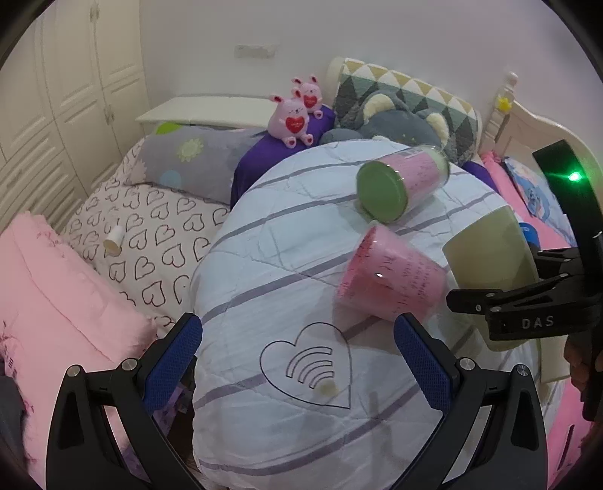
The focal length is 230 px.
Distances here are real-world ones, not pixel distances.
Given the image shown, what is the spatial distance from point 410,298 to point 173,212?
0.872m

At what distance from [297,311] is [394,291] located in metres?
0.074

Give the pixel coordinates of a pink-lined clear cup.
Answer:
(391, 275)

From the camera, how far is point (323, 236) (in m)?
0.220

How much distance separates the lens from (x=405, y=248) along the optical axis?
14.3 cm

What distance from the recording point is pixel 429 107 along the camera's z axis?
28.75 inches

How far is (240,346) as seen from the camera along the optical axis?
0.151 meters

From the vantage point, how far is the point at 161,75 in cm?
107.9

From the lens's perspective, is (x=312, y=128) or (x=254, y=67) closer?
(x=312, y=128)

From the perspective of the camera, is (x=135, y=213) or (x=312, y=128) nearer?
(x=312, y=128)

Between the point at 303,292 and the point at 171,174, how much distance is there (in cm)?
91.1

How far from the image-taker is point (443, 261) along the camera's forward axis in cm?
21.9

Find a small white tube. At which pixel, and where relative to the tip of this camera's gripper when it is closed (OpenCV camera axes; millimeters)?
[113, 241], offset (-650, -56, 508)

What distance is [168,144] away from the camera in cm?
84.2

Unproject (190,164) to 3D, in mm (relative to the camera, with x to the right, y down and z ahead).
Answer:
(-424, -333, 823)

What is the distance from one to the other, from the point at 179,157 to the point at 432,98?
111.4 cm

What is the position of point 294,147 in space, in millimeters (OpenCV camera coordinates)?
(-6, -275, 599)

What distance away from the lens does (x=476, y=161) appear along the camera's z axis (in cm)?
76.7
